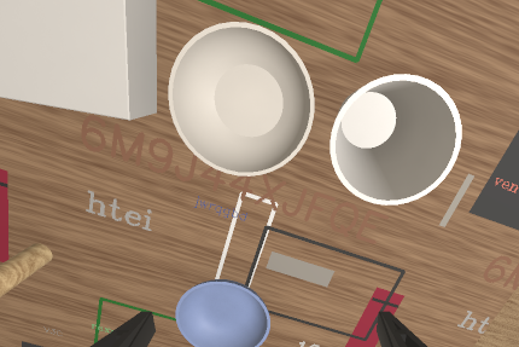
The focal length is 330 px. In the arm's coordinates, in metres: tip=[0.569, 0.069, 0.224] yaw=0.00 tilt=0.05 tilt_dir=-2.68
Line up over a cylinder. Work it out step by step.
Cylinder: at (19, 267)
Going straight down, the gripper lands at: (292, 178)
Offset right in the image ≈ -0.238 m
Offset up in the image ≈ -0.077 m
Image right, in the arm's axes = (cos(yaw), sin(yaw)) = (cos(0.00), sin(0.00)) = (1.000, 0.000)
Image up, in the arm's axes = (-sin(yaw), cos(yaw)) = (0.000, 1.000)
Move = offset right × image right + offset up × image up = -0.238 × (1.000, 0.000) + (-0.077) × (0.000, 1.000) = (-0.238, -0.077) m
Target = tip + move = (0.569, 0.069) + (-0.238, -0.077) = (0.331, -0.008) m
Distance to move = √((-0.238)² + (-0.077)²) = 0.250 m
Lined up to begin with (within 0.02 m)? 0.250 ≥ 0.02, so no
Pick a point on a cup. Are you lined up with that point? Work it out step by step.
Cup: at (395, 139)
Going straight down, the gripper lands at: (292, 178)
Offset right in the image ≈ 0.080 m
Offset up in the image ≈ 0.038 m
Image right, in the arm's axes = (cos(yaw), sin(yaw)) = (cos(0.00), sin(0.00)) = (1.000, 0.000)
Image up, in the arm's axes = (-sin(yaw), cos(yaw)) = (0.000, 1.000)
Move = offset right × image right + offset up × image up = 0.080 × (1.000, 0.000) + 0.038 × (0.000, 1.000) = (0.080, 0.038) m
Target = tip + move = (0.569, 0.069) + (0.080, 0.038) = (0.649, 0.107) m
Distance to move = √(0.080² + 0.038²) = 0.089 m
Lined up (within 0.02 m)? 0.089 ≥ 0.02, so no
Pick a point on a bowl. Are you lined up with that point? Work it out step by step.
Bowl: at (240, 98)
Going straight down, the gripper lands at: (292, 178)
Offset right in the image ≈ -0.041 m
Offset up in the image ≈ 0.065 m
Image right, in the arm's axes = (cos(yaw), sin(yaw)) = (cos(0.00), sin(0.00)) = (1.000, 0.000)
Image up, in the arm's axes = (-sin(yaw), cos(yaw)) = (0.000, 1.000)
Move = offset right × image right + offset up × image up = -0.041 × (1.000, 0.000) + 0.065 × (0.000, 1.000) = (-0.041, 0.065) m
Target = tip + move = (0.569, 0.069) + (-0.041, 0.065) = (0.528, 0.134) m
Distance to move = √((-0.041)² + 0.065²) = 0.077 m
Lined up (within 0.02 m)? 0.077 ≥ 0.02, so no
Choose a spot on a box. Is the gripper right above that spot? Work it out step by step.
Box: at (77, 46)
Going straight down, the gripper lands at: (292, 178)
Offset right in the image ≈ -0.134 m
Offset up in the image ≈ 0.097 m
Image right, in the arm's axes = (cos(yaw), sin(yaw)) = (cos(0.00), sin(0.00)) = (1.000, 0.000)
Image up, in the arm's axes = (-sin(yaw), cos(yaw)) = (0.000, 1.000)
Move = offset right × image right + offset up × image up = -0.134 × (1.000, 0.000) + 0.097 × (0.000, 1.000) = (-0.134, 0.097) m
Target = tip + move = (0.569, 0.069) + (-0.134, 0.097) = (0.435, 0.166) m
Distance to move = √((-0.134)² + 0.097²) = 0.165 m
Lined up (within 0.02 m)? 0.165 ≥ 0.02, so no
